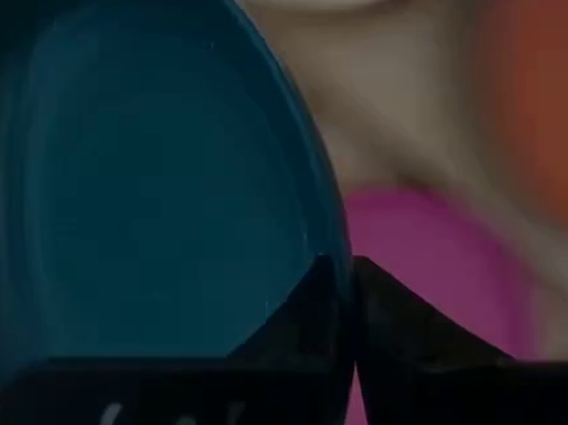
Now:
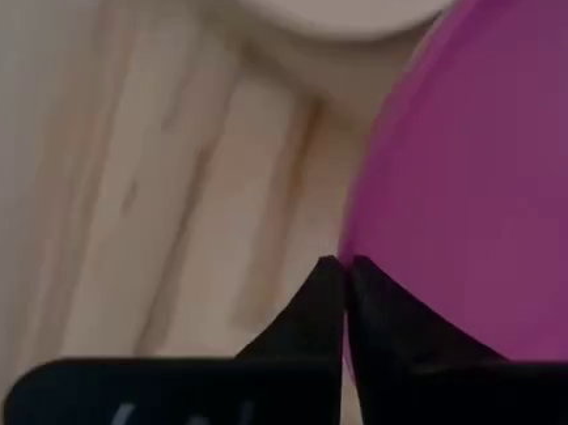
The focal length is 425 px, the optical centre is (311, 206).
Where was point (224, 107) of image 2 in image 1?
hidden
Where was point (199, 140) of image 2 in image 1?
hidden
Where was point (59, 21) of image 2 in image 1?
hidden
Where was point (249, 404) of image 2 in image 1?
on the gripper
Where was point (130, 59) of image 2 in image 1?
hidden
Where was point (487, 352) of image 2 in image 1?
on the gripper
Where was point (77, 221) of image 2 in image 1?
hidden
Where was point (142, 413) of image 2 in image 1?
on the gripper
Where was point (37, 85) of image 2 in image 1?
hidden
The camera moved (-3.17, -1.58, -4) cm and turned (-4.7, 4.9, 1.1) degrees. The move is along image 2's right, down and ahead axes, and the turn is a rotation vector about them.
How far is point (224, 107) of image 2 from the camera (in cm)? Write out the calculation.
Match in image 1: hidden, so can't triangulate
Depth by eye ≈ 28.1 cm
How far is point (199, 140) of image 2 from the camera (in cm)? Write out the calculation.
Match in image 1: hidden, so can't triangulate
Depth by eye ≈ 28.2 cm
